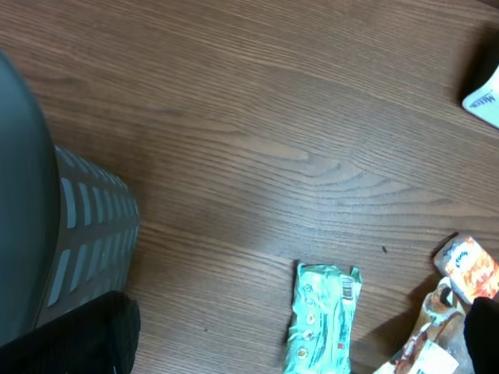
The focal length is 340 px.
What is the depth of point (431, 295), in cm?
39.2
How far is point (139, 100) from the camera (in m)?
0.37
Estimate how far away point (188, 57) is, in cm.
37.9
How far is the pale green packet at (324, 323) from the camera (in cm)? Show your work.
Real span ≈ 6.2 cm
Edges: (293, 320), (351, 327)
Apparent span = √((351 − 293)² + (327 − 320)²) = 58 px
Depth = focal length × real span / apparent span = 340 × 6.2 / 58 = 36.3 cm
